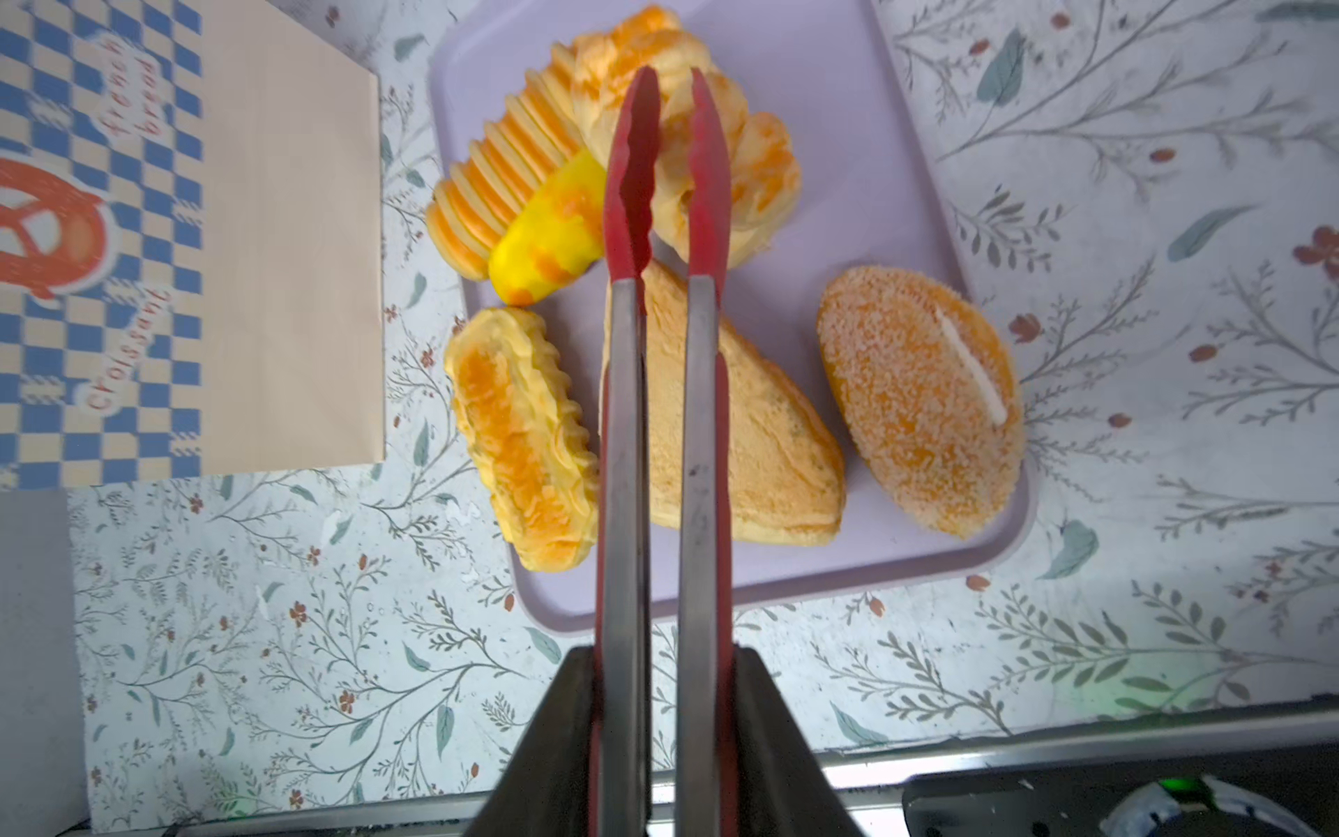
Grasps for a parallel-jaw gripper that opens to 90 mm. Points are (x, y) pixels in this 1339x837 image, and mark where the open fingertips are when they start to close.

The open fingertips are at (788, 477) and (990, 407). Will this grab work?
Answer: No

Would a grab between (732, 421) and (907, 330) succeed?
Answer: No

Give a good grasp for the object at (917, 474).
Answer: [[821, 433], [1027, 347]]

